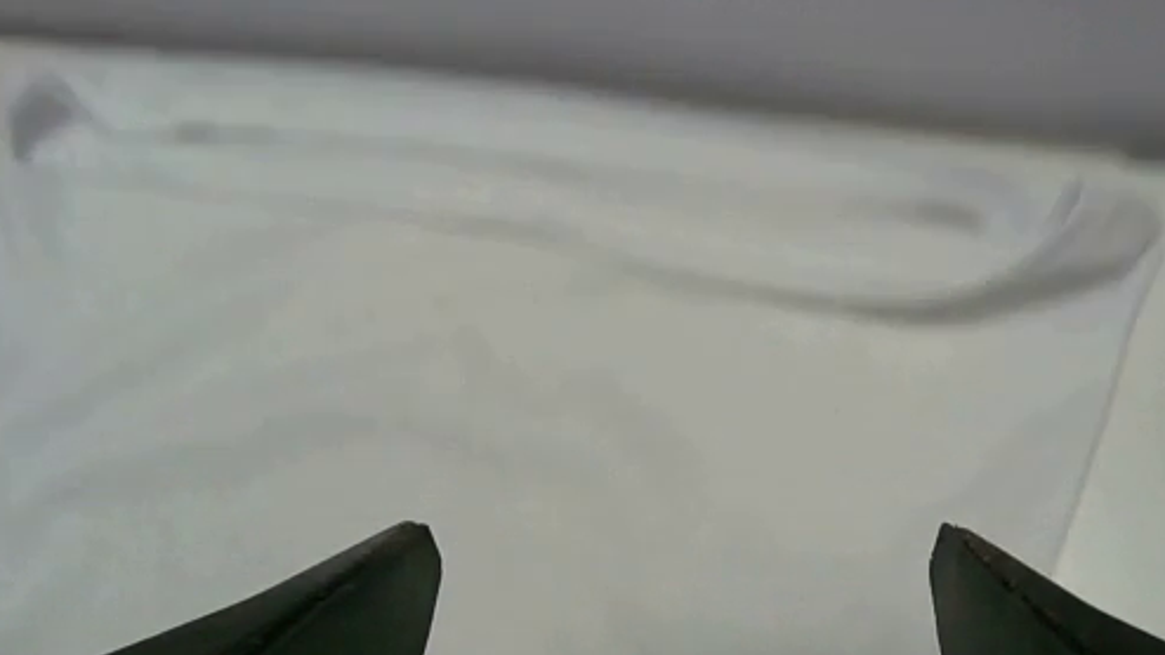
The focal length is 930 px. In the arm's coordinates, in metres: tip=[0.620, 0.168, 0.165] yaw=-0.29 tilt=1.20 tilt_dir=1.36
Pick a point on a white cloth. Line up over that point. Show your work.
White cloth: pixel (687, 371)
Where the gripper would land: (788, 635)
Gap right in the picture ≈ -0.032 m
Gap up in the picture ≈ 0.085 m
Picture right, in the arm's axes = (cos(yaw), sin(yaw)) = (cos(-0.29), sin(-0.29)) = (0.958, -0.286)
Picture up, in the arm's axes = (-sin(yaw), cos(yaw)) = (0.286, 0.958)
Move = gap right × picture right + gap up × picture up = -0.032 × (0.958, -0.286) + 0.085 × (0.286, 0.958) = (-0.006, 0.091) m
Target = tip + move = (0.620, 0.168) + (-0.006, 0.091) = (0.614, 0.259) m
Length of the move = √((-0.006)² + 0.091²) = 0.091 m
Lined up before moving (within 0.02 m)? 0.091 ≥ 0.02, so no
